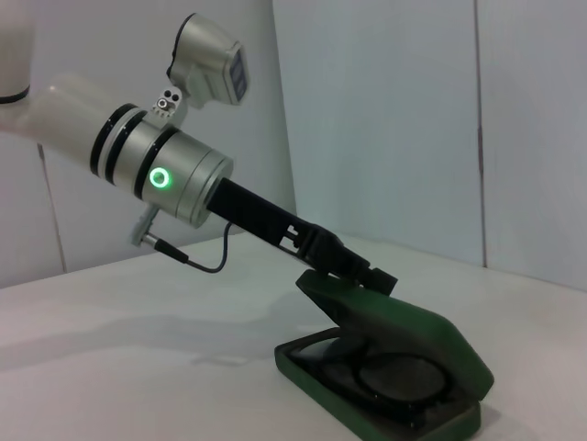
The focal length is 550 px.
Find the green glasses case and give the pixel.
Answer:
[341, 401]

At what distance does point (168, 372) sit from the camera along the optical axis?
0.466m

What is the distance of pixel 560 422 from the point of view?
359mm

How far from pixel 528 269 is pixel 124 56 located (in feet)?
1.963

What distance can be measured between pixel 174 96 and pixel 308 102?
487 mm

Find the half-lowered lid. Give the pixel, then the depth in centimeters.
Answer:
[404,329], 35.1 centimeters

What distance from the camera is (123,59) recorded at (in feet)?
2.589

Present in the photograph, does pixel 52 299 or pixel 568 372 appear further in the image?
pixel 52 299

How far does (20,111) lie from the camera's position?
36.9 cm

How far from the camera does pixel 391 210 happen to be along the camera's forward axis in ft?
2.496

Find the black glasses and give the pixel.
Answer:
(393, 378)

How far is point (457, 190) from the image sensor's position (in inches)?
25.78

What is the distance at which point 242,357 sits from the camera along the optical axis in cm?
48.2

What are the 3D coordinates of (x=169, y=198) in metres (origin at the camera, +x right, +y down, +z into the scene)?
(-0.088, -0.016, 0.374)

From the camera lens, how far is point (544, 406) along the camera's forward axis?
14.84 inches

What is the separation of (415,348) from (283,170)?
65.2 cm

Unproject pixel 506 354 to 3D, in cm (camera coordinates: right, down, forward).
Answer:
(16.7, 10.6, 45.1)

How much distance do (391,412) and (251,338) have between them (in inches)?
7.75

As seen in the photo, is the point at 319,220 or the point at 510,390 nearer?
the point at 510,390
